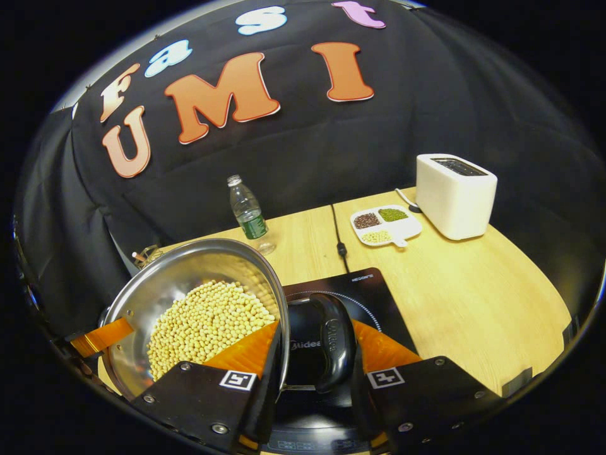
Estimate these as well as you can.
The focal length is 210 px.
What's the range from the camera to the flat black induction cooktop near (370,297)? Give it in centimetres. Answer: Approximately 28.7 cm.
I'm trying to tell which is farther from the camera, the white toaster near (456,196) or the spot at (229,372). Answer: The more distant is the white toaster near (456,196).
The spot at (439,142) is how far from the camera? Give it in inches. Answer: The depth is 23.3 in.
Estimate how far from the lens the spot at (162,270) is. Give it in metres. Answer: 0.224 m, roughly.
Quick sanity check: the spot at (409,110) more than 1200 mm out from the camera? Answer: nope
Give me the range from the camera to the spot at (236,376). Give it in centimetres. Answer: The camera is 6.0 cm from the spot at (236,376).
